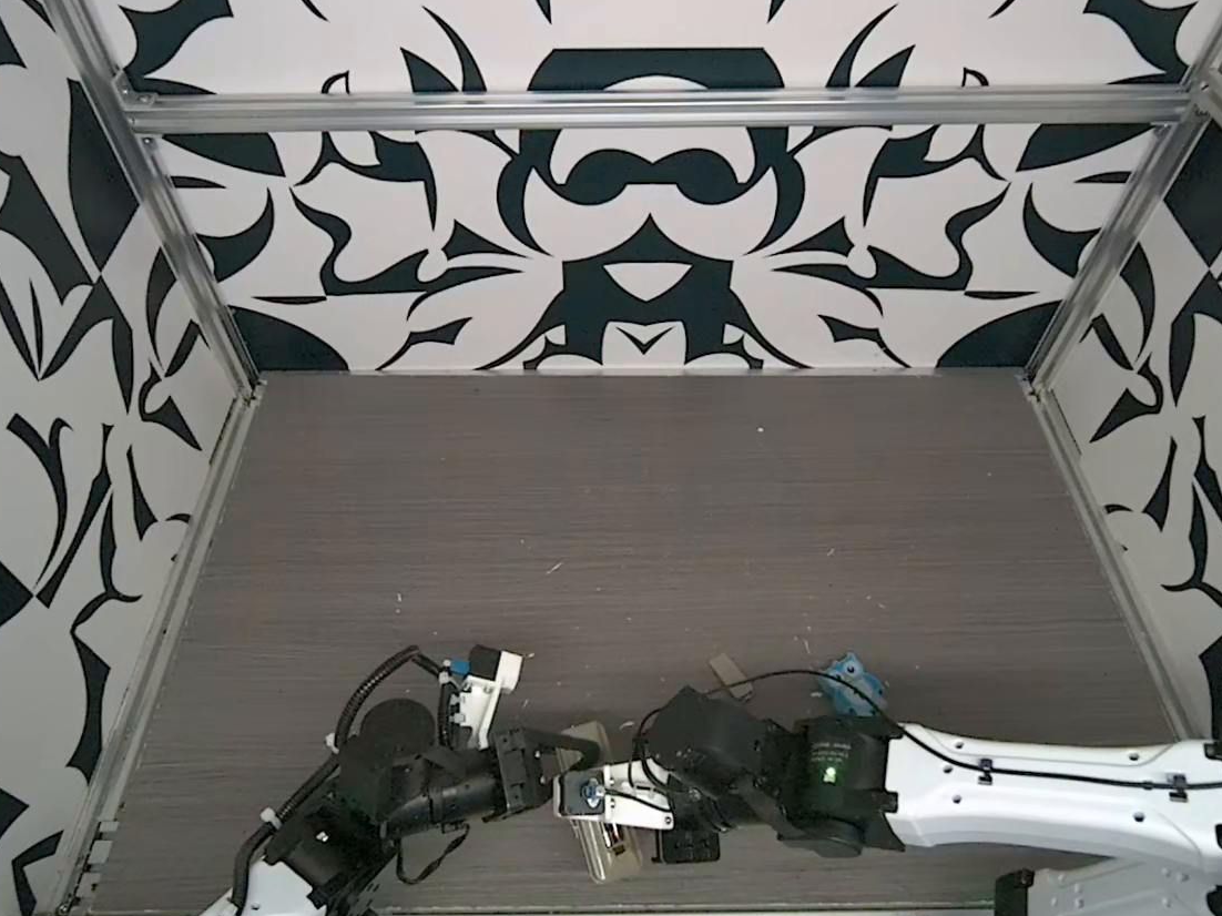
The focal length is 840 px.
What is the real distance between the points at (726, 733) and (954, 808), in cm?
14.2
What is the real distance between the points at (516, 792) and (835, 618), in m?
0.467
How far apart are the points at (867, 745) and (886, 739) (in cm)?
1.3
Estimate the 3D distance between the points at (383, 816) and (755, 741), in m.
0.286
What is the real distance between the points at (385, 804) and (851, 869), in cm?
45.9
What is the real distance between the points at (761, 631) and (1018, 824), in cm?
48.4
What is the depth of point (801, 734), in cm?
59.8
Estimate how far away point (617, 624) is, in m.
0.978
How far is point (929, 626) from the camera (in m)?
0.976
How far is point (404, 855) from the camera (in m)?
0.702
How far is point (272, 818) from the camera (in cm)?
65.0
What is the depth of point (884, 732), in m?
0.549
